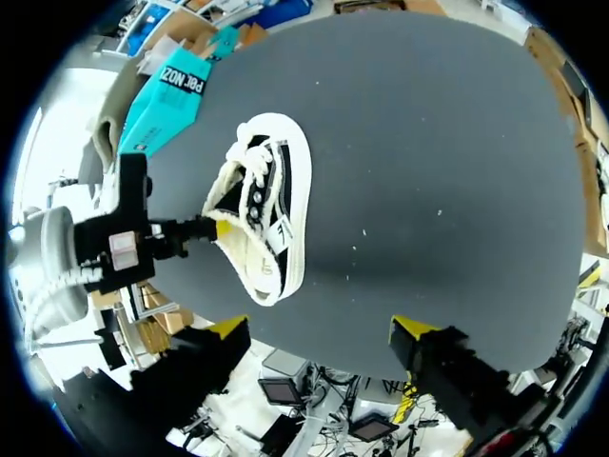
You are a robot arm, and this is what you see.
Question: How far off is the spot at (347, 109) from the shoe near (271, 214)? No need to be exact. Don't use digits.
Answer: eighteen centimetres

Question: is the spot at (318, 180) behind the shoe near (271, 214) depth-wise
Answer: yes

Question: How far from the camera would you say the desk near (428, 143) is? No need to be exact. Don't use digits.
Answer: twenty centimetres

